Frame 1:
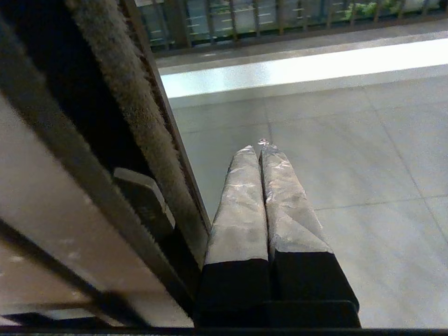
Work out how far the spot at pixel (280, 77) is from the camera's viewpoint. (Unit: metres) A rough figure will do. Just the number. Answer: 2.0
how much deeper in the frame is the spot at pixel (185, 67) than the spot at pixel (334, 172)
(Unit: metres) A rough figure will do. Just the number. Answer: 0.5
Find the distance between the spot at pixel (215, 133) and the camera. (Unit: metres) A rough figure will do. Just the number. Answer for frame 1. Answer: 1.8
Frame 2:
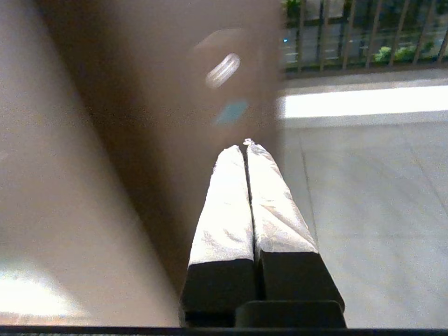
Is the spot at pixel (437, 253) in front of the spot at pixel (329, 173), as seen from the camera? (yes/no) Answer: Yes.
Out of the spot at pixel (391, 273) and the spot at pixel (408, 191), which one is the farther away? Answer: spot at pixel (408, 191)
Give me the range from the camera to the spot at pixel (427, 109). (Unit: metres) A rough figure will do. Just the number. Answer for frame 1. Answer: 1.7
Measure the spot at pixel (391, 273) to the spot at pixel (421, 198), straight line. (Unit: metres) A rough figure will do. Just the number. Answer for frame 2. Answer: 0.5
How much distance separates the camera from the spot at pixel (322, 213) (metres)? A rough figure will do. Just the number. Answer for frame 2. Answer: 1.5
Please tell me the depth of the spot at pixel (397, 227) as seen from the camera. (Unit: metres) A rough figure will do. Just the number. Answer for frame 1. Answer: 1.3
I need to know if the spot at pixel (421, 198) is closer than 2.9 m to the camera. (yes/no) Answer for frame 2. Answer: Yes.
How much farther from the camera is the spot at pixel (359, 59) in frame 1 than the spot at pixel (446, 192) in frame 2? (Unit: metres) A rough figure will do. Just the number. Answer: 0.4
